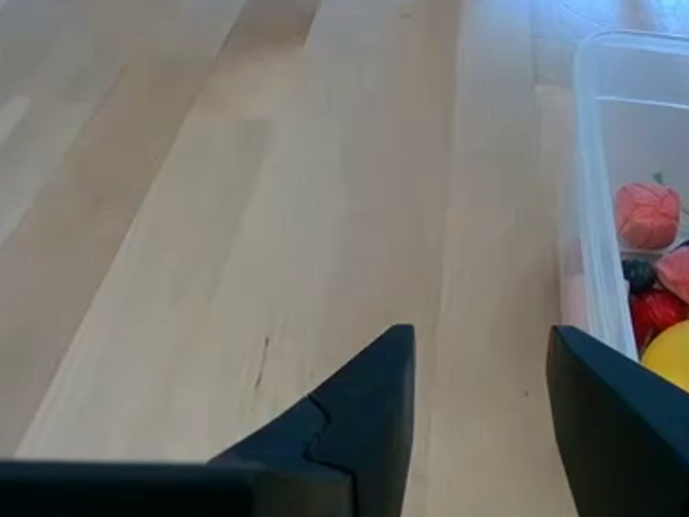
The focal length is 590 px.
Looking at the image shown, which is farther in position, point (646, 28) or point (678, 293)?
point (646, 28)

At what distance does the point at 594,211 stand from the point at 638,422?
165 millimetres

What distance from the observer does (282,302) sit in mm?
261

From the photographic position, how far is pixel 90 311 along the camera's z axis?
0.847 ft

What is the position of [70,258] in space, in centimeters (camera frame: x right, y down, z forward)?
(-11.9, 0.0, 27.6)

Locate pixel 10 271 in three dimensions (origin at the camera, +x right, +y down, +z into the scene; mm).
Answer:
(-142, 5, 271)

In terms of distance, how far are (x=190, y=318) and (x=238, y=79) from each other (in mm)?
165

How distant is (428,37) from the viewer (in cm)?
38.4

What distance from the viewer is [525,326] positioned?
252 millimetres

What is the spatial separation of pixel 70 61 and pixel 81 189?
4.30 inches

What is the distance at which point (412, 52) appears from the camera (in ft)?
1.23

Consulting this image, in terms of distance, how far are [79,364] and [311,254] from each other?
103 mm

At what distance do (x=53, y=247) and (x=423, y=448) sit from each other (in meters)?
0.18

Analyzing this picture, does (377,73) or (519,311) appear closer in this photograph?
(519,311)

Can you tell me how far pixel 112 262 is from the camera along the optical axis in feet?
0.90

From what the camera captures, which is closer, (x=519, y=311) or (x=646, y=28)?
(x=519, y=311)

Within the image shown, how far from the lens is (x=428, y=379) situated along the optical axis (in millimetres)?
237

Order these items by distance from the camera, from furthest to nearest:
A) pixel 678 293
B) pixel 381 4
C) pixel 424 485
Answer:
pixel 381 4
pixel 678 293
pixel 424 485

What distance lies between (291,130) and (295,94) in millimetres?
32

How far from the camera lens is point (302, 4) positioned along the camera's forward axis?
408 mm

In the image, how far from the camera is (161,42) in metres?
0.38

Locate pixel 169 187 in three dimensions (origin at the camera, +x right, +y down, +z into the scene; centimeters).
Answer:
(-8.5, -3.5, 30.2)

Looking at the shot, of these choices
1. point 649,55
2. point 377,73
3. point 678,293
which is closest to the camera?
point 678,293
